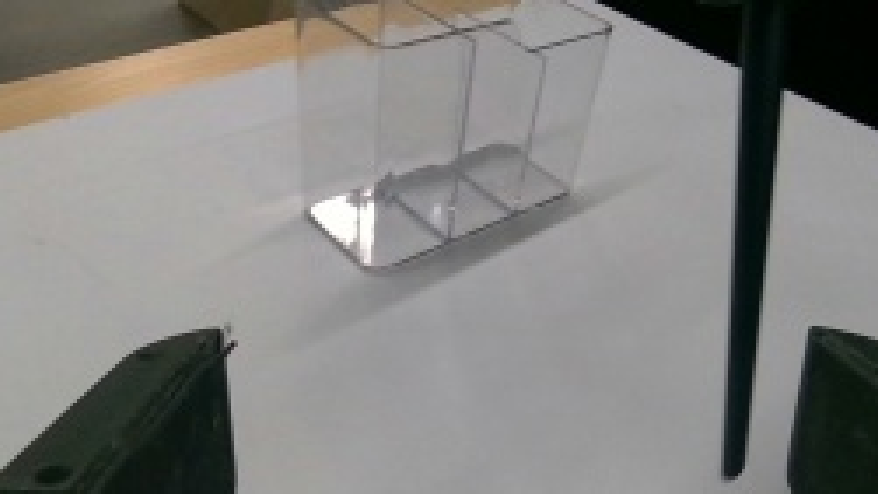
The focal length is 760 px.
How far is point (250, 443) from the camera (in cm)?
25.7
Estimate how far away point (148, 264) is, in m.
0.319
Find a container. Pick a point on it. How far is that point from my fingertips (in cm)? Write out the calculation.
Where the fingertips would meet: at (499, 380), depth ~ 11.4 cm
Container: at (452, 103), depth ~ 29.2 cm
Forward = object depth - fingertip depth = 29.2 - 11.4 = 17.8 cm
Right of the fingertips ~ -0.3 cm
Down from the fingertips ~ -9.4 cm
Straight-line distance = sqrt(forward**2 + right**2 + down**2) = sqrt(17.8**2 + (-0.3)**2 + (-9.4)**2) = 20.1 cm
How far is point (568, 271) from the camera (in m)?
0.339
